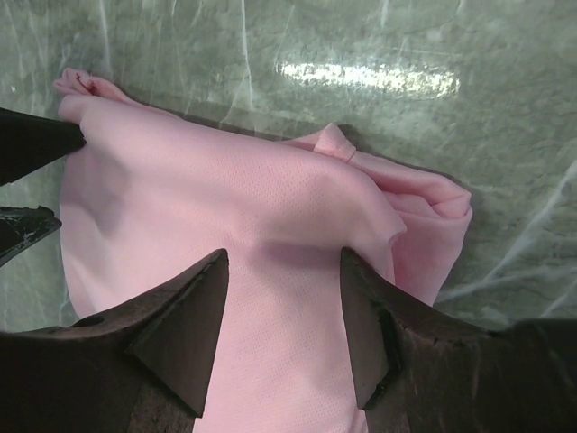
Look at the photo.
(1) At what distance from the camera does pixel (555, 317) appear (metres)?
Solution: 0.117 m
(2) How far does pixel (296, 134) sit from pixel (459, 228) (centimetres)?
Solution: 7.6 cm
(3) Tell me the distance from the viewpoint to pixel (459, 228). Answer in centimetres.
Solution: 12.0 cm
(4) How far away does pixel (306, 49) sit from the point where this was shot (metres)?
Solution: 0.142 m
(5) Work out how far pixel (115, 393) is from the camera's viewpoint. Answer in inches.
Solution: 2.4 in
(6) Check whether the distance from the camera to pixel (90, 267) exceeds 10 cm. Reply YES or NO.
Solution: YES
